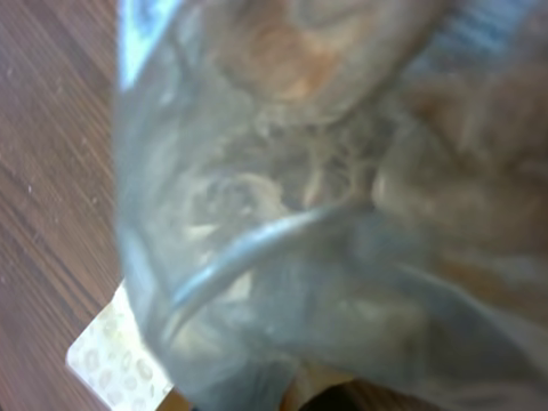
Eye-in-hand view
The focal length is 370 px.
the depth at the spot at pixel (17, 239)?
21.9 centimetres.
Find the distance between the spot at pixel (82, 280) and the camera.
19.0 centimetres.
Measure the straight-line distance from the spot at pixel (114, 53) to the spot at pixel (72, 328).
15.1 centimetres.
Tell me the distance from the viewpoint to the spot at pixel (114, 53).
14.6 centimetres.
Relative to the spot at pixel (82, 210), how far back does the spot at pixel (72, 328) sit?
2.8 centimetres.
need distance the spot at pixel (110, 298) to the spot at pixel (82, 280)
2.2 centimetres.
